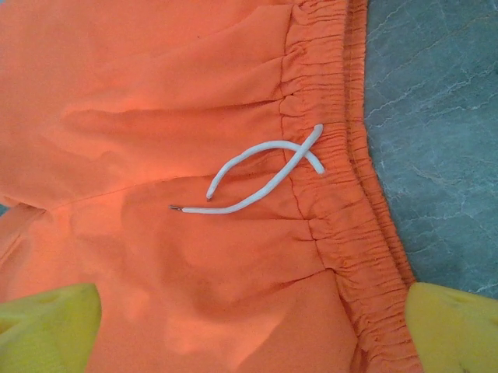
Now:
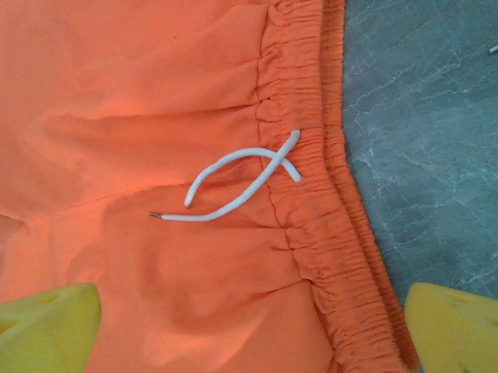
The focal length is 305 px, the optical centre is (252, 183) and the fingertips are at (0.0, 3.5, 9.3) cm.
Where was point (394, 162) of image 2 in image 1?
[405, 174]
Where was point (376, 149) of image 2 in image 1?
[387, 162]
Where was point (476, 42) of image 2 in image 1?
[485, 61]
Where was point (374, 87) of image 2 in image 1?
[386, 102]
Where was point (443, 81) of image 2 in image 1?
[453, 97]
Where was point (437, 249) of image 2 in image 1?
[446, 260]
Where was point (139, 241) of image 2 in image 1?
[160, 232]
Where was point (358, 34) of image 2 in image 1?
[371, 51]
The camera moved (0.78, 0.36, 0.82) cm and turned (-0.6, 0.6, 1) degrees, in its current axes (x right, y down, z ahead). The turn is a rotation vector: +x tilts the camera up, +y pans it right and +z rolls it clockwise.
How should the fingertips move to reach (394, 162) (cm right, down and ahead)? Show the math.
In image 1: (405, 174)
Lens distortion: small
Corrected for the turn = (405, 174) rotated by (0.6, -0.6, -1) degrees = (401, 168)
Disparity in x = 401 - 394 = 7 px, too small to triangulate
Depth by eye: about 18.6 cm
Right of the camera = (x - centre x) * depth / focal length = (394 - 252) * 18.6 / 305 = 8.7 cm
Down from the camera = (y - centre y) * depth / focal length = (162 - 183) * 18.6 / 305 = -1.3 cm
Offset = (right, down, depth) - fingertips = (8.7, -1.3, 18.6) - (0.0, 3.5, 9.3) = (8.7, -4.8, 9.3) cm
Between the fingers? no
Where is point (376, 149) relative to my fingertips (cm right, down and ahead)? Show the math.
In image 1: (387, 162)
Lens distortion: small
Corrected for the turn = (387, 162) rotated by (0.6, -0.6, -1) degrees = (383, 157)
Disparity in y = 157 - 149 = 8 px, too small to triangulate
Depth by eye: about 19.1 cm
Right of the camera = (x - centre x) * depth / focal length = (376 - 252) * 19.1 / 305 = 7.8 cm
Down from the camera = (y - centre y) * depth / focal length = (149 - 183) * 19.1 / 305 = -2.1 cm
Offset = (right, down, depth) - fingertips = (7.8, -2.1, 19.1) - (0.0, 3.5, 9.3) = (7.8, -5.6, 9.8) cm
Between the fingers? no
